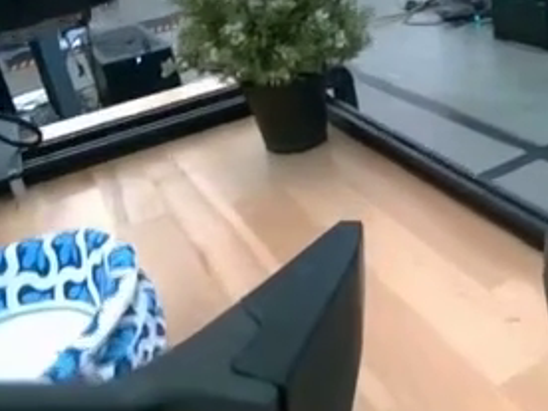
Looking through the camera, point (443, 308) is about 39.9 cm away.
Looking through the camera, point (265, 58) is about 56.9 cm away.
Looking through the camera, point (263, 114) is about 64.7 cm away.
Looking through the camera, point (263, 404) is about 5.8 cm away.
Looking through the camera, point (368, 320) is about 40.7 cm away.
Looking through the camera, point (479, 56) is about 351.7 cm away.
